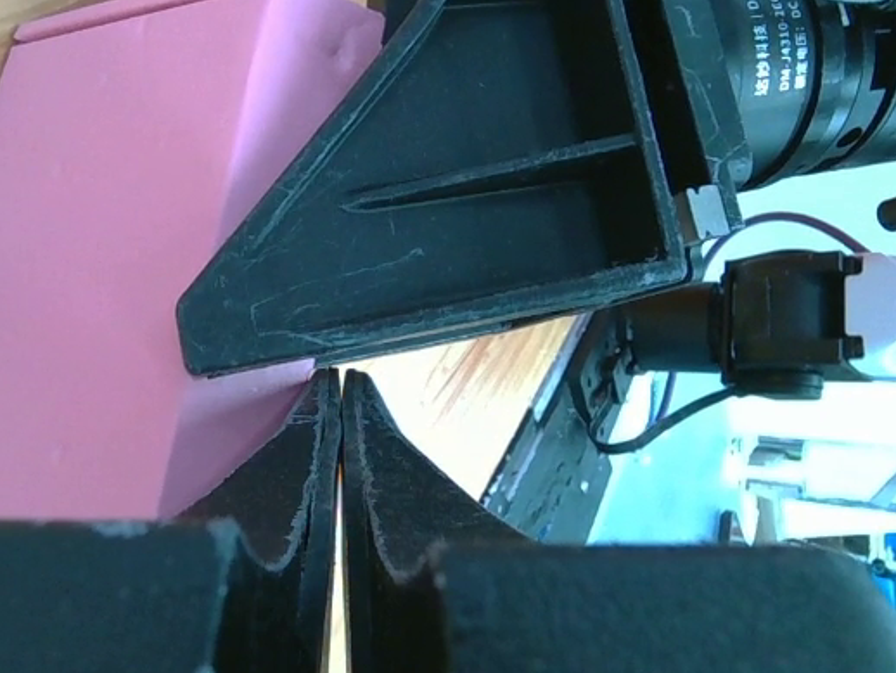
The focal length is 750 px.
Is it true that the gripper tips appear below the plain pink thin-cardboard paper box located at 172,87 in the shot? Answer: yes
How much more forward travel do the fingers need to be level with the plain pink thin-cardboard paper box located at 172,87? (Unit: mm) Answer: 40 millimetres
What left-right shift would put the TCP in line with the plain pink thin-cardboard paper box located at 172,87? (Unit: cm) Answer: left 3.2 centimetres
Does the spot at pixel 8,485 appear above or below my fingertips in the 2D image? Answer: below
